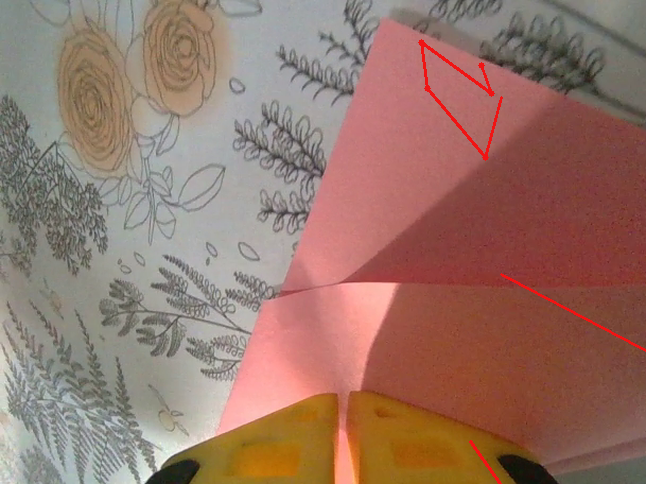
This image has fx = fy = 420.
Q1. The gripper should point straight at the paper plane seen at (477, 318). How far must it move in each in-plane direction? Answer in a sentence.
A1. To point right at the paper plane seen at (477, 318), I need to shift 0.022 m right and 0.032 m up.

